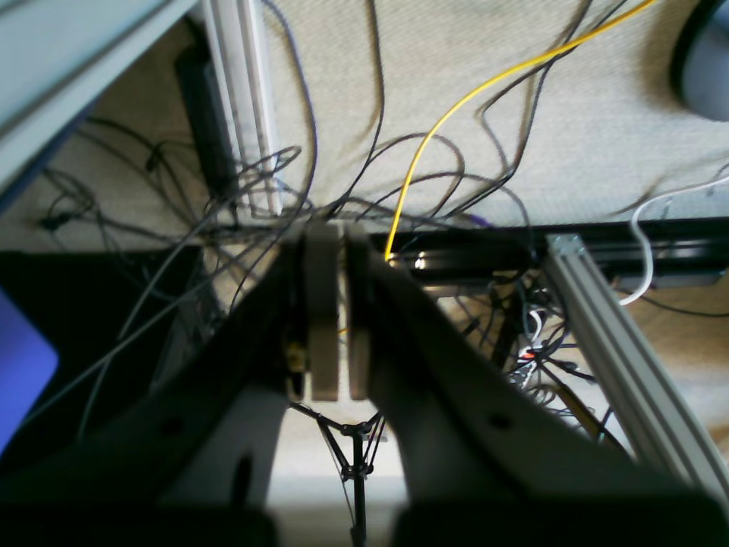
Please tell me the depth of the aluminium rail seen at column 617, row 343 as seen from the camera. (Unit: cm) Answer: ~62.2 centimeters
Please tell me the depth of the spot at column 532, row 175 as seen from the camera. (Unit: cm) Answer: ~73.1 centimeters
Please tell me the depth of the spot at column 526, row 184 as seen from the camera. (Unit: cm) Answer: ~74.3 centimeters
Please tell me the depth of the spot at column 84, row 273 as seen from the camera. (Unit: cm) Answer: ~75.5 centimeters
